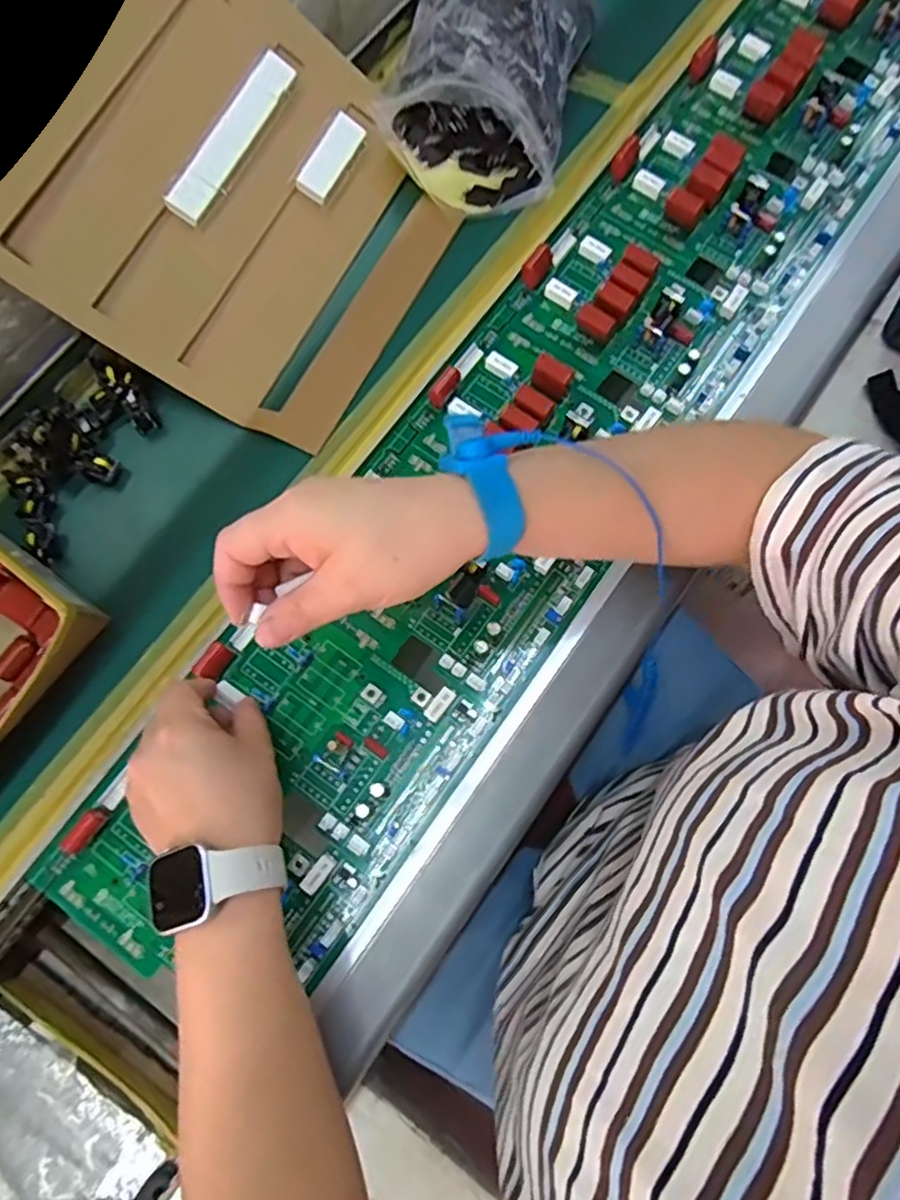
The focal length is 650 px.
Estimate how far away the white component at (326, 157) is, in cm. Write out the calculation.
Edges: (355, 120), (305, 195)
Real size ≈ 6.7 cm
Size in pixels = √((355 − 305)² + (195 − 120)²) = 90 px
Depth = focal length × real size ÷ size in pixels = 650 × 6.7 ÷ 90 = 48.4 cm
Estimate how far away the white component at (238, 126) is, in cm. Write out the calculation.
Edges: (286, 60), (176, 216)
Real size ≈ 13.4 cm
Size in pixels = √((286 − 176)² + (216 − 60)²) = 191 px
Depth = focal length × real size ÷ size in pixels = 650 × 13.4 ÷ 191 = 45.6 cm
